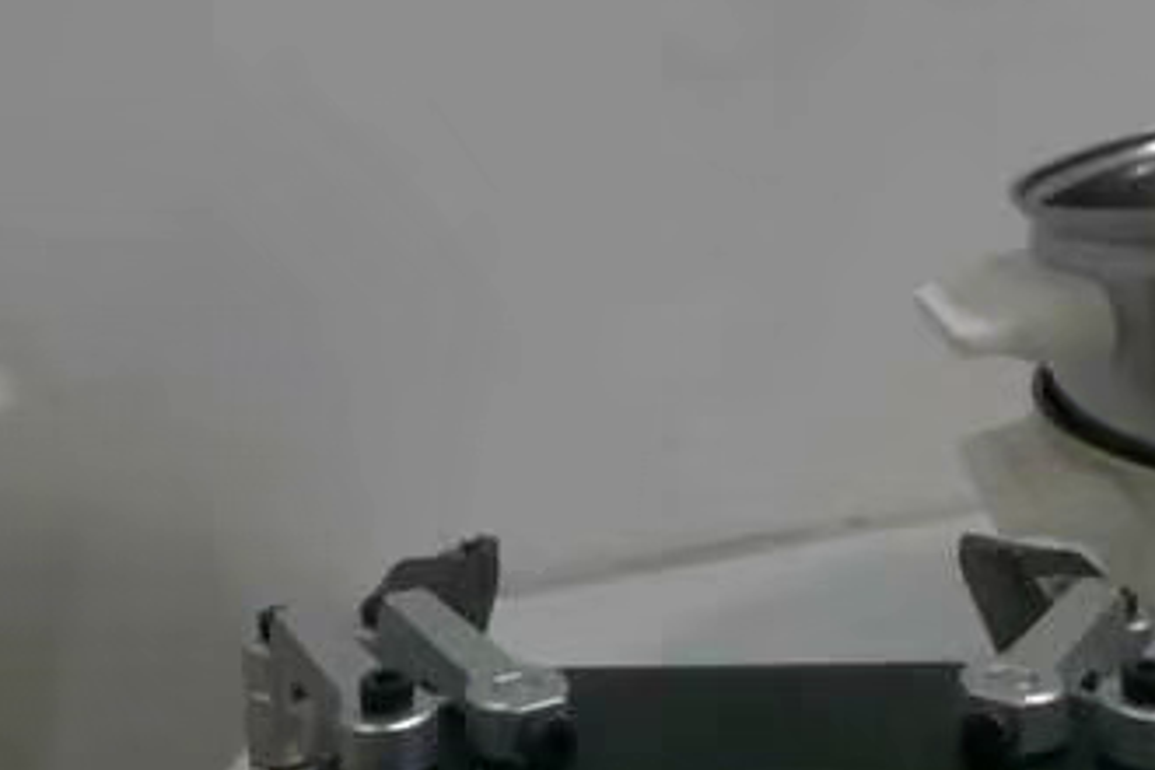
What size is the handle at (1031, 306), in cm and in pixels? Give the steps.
True span ≈ 6.1 cm
Edges: (918, 306), (1111, 306)
Apparent span = 1111 - 918 = 193 px
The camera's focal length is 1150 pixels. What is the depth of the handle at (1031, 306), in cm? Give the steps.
Distance = focal length · true span / apparent span = 1150 · 6.1 / 193 = 36.3 cm
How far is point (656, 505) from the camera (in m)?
0.714
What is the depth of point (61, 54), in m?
0.684
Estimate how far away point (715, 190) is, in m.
0.676
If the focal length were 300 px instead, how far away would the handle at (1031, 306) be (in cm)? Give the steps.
Distance = focal length · true span / apparent span = 300 · 6.1 / 193 = 9.5 cm
